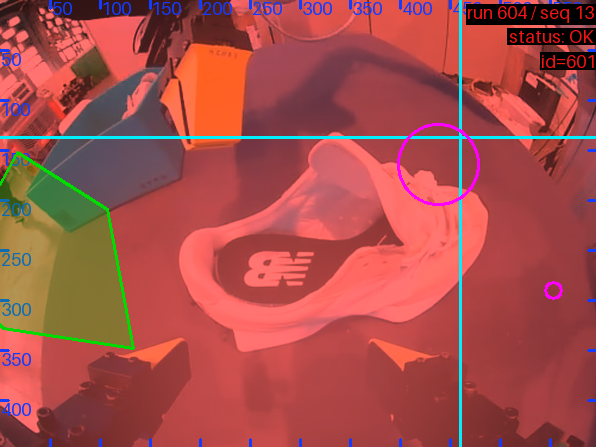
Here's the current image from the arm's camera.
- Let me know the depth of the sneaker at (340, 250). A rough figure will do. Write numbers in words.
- Twenty centimetres
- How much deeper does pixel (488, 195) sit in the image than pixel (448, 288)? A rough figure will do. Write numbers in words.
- Eight centimetres
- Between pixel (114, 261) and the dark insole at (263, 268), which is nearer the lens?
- The dark insole at (263, 268)
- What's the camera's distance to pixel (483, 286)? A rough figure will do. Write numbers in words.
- Twenty-one centimetres
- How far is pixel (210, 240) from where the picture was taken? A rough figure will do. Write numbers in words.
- Sixteen centimetres
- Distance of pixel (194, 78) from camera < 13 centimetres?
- Yes
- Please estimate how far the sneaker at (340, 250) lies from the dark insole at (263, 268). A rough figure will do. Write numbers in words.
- Seven centimetres
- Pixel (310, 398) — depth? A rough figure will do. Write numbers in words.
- Eighteen centimetres
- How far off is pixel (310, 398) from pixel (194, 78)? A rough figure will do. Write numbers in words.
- Twenty-four centimetres
